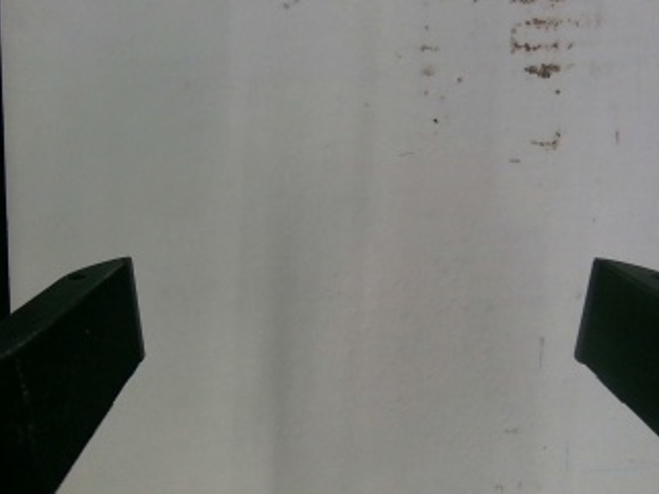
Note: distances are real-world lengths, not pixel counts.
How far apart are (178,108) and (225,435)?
14.6cm

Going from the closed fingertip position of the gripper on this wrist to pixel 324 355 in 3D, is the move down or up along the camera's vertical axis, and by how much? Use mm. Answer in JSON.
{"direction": "down", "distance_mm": 42}

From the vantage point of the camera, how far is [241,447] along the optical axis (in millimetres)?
200

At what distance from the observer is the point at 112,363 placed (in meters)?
0.082

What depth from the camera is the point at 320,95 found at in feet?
0.650

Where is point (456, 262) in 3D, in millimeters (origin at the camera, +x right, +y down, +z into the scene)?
(58, 7, 207)

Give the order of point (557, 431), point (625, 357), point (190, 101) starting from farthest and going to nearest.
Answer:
point (557, 431)
point (190, 101)
point (625, 357)

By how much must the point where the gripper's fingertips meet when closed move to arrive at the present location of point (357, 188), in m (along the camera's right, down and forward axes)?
(0.007, -0.033, 0.089)

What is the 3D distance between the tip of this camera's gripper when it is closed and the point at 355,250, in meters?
0.090

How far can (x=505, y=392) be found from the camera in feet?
0.692

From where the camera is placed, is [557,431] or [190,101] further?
[557,431]

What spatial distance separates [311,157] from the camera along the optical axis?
0.199m

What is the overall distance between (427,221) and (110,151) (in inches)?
5.63

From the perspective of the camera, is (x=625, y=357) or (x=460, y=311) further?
(x=460, y=311)

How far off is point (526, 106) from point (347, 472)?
18.7cm

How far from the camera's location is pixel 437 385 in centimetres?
20.7

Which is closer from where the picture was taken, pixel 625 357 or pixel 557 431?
pixel 625 357

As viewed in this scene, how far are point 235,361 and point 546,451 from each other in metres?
0.152

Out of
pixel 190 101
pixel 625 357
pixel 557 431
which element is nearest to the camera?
pixel 625 357

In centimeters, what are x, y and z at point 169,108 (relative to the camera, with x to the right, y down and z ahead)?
(-6.9, -6.0, 19.2)

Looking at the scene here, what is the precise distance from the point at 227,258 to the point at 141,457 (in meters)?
0.097

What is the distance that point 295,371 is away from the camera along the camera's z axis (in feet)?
0.659

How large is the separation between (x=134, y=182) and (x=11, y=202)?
0.053m

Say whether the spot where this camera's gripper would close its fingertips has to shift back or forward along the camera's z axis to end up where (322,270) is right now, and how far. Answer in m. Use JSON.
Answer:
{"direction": "forward", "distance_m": 0.088}

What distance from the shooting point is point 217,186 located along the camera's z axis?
7.68 inches

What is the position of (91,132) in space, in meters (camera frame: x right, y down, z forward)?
(-0.103, -0.049, 0.189)

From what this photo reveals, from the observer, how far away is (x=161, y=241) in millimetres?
193
